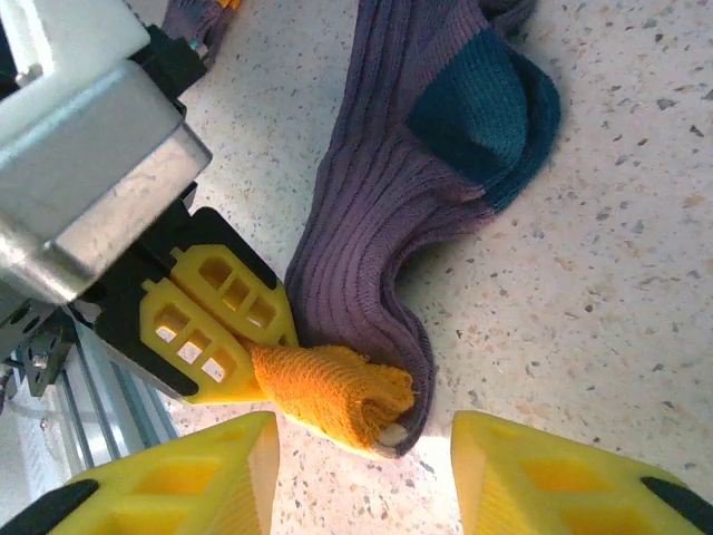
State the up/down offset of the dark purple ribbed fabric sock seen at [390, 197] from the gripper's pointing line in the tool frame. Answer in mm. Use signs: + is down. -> -28
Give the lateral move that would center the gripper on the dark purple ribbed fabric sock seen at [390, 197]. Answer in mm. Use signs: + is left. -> -9
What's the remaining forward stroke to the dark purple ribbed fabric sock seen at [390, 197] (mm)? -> 78
